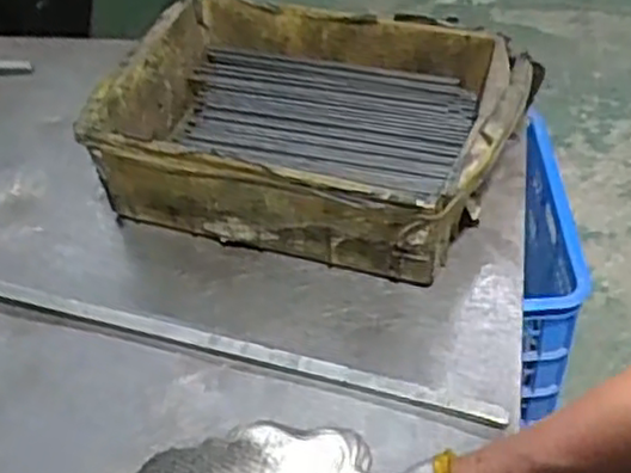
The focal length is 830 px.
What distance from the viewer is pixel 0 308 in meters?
0.513

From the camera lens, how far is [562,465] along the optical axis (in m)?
0.350

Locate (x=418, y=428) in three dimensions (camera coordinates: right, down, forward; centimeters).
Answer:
(5.5, 10.2, 43.9)

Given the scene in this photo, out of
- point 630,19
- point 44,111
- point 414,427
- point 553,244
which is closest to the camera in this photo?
point 414,427

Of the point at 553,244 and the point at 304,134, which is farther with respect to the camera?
the point at 553,244

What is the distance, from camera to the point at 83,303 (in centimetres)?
50.7

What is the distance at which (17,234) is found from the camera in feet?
1.840

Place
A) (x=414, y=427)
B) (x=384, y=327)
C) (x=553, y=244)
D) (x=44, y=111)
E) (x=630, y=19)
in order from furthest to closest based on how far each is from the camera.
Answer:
(x=630, y=19)
(x=553, y=244)
(x=44, y=111)
(x=384, y=327)
(x=414, y=427)

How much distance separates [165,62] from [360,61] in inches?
5.49

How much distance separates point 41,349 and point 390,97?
28.3cm

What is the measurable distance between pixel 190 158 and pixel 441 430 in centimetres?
21.4

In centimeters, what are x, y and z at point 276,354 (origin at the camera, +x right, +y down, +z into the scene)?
(-2.2, 6.6, 46.8)

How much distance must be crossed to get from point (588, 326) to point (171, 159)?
98.1 centimetres

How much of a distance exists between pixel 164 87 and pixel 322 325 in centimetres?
22.7

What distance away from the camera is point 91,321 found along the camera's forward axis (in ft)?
1.637

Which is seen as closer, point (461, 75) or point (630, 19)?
point (461, 75)

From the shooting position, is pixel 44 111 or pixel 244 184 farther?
pixel 44 111

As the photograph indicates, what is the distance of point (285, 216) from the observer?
50.2 centimetres

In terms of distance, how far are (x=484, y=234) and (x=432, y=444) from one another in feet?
0.512

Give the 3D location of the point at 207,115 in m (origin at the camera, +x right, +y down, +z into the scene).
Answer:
(-0.079, -0.089, 0.616)

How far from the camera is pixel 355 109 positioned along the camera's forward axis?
0.584 metres

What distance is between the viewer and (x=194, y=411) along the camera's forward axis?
1.490 feet

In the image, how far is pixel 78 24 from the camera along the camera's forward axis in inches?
81.44
